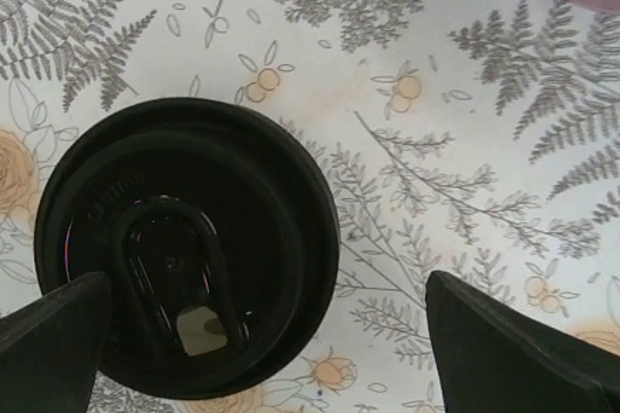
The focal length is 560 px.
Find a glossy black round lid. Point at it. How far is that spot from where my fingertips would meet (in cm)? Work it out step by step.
Where the fingertips would meet: pixel (266, 286), depth: about 14.9 cm
Glossy black round lid: pixel (191, 200), depth: about 14.8 cm
Forward = object depth - fingertip depth = 14.8 - 14.9 = -0.1 cm
Right of the fingertips: about -2.0 cm
Down from the fingertips: about -2.3 cm
Distance = sqrt(forward^2 + right^2 + down^2) = sqrt((-0.1)^2 + (-2.0)^2 + (-2.3)^2) = 3.0 cm
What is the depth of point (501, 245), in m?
0.248
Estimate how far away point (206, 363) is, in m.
0.155
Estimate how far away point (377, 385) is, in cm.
26.1
